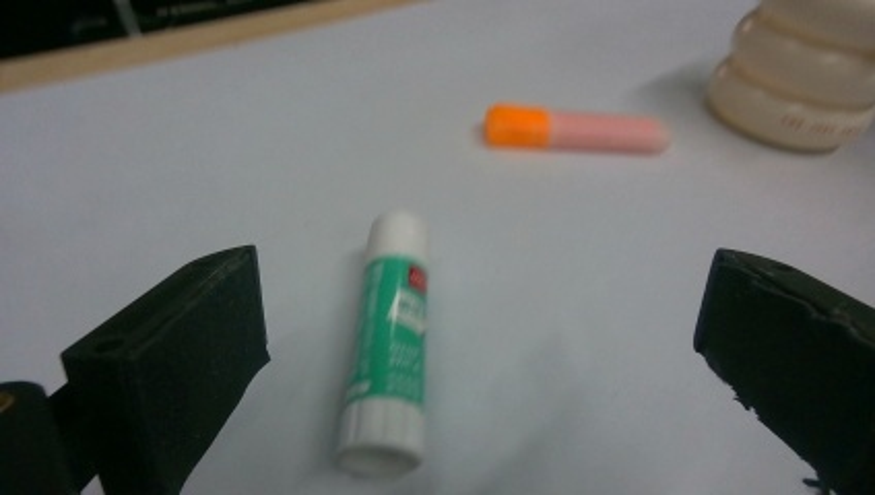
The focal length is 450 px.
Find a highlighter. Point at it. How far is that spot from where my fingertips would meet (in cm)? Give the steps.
Where the fingertips would meet: pixel (475, 277), depth ≈ 11.4 cm
Highlighter: pixel (521, 126), depth ≈ 26.5 cm
Forward = object depth - fingertip depth = 26.5 - 11.4 = 15.1 cm
Right of the fingertips ≈ 4.0 cm
Down from the fingertips ≈ -7.9 cm
Distance = √(forward² + right² + down²) = √(15.1² + 4.0² + (-7.9)²) = 17.5 cm
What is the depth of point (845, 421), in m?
0.061
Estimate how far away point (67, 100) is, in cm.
26.6
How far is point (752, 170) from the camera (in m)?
0.282
